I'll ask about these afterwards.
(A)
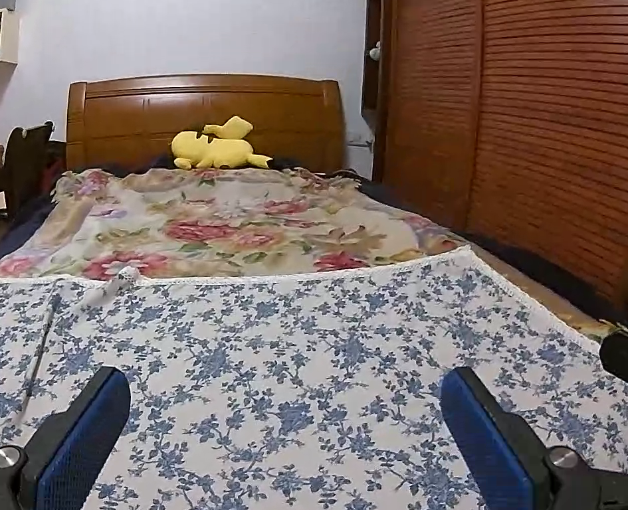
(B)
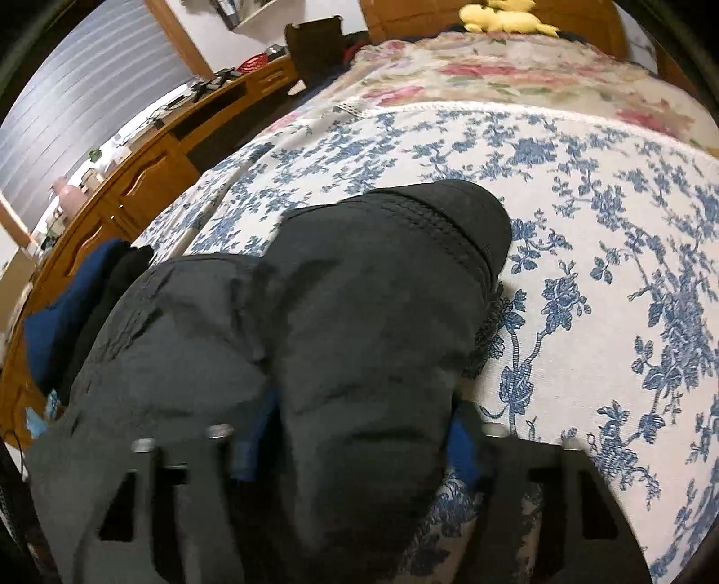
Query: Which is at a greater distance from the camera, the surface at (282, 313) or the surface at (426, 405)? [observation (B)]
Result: The surface at (282, 313).
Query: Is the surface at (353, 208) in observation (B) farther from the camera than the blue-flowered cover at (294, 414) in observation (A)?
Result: No.
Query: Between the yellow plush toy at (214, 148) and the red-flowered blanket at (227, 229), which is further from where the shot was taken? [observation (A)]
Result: The yellow plush toy.
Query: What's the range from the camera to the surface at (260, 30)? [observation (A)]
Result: About 1.88 m.
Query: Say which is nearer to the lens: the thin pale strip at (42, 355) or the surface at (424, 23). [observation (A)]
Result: The thin pale strip at (42, 355).
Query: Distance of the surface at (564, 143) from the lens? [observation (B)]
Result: About 0.18 m.
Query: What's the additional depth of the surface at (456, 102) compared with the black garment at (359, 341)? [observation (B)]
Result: About 0.20 m.
